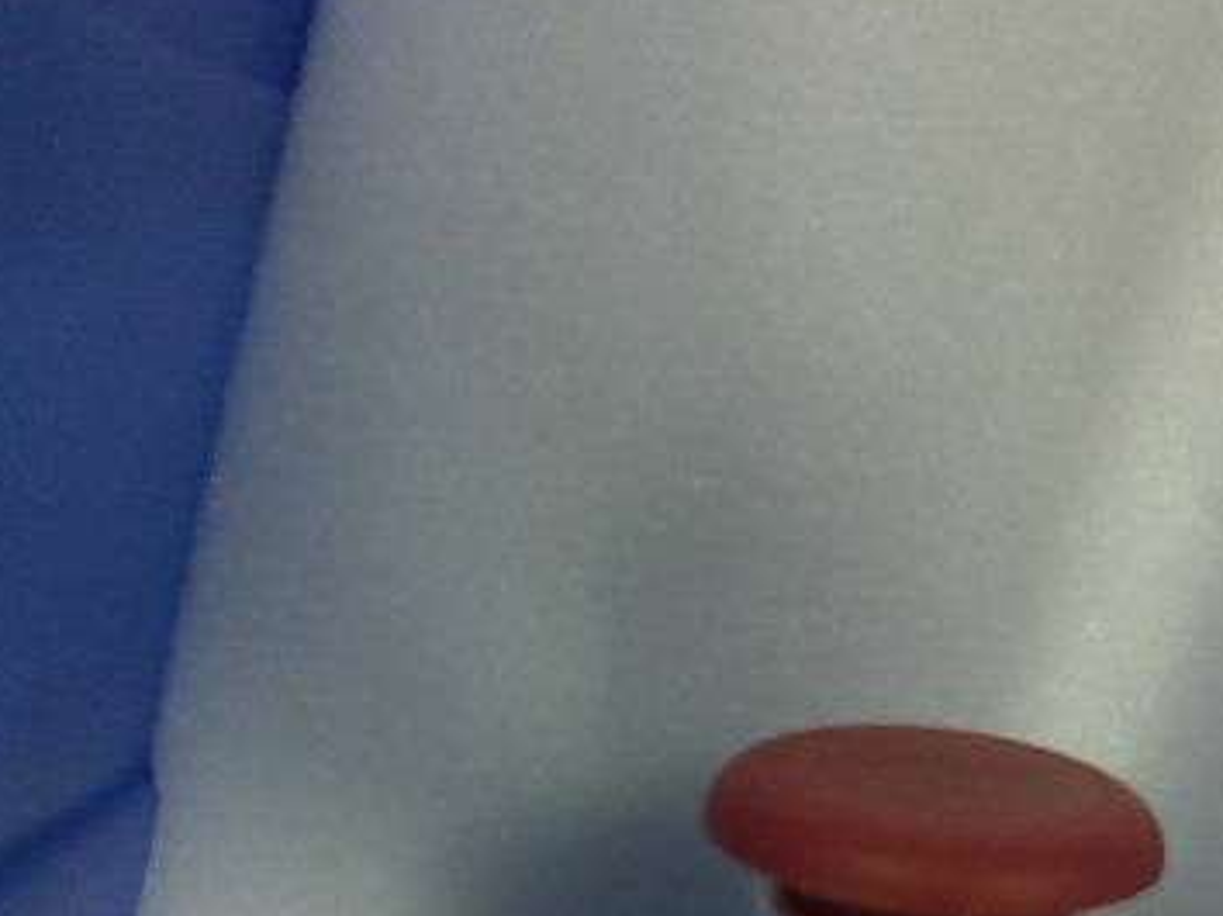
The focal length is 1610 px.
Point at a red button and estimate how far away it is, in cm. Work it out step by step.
Position in the image: (931, 831)
Edges: (705, 815), (1158, 871)
Size in pixels = sqrt((1158 - 705)^2 + (871 - 815)^2) = 456 px
Real size ≈ 4.1 cm
Distance from the camera = focal length * real size / size in pixels = 1610 * 4.1 / 456 = 14.5 cm
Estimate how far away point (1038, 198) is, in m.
0.16
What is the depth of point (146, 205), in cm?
13.6
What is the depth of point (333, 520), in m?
0.17
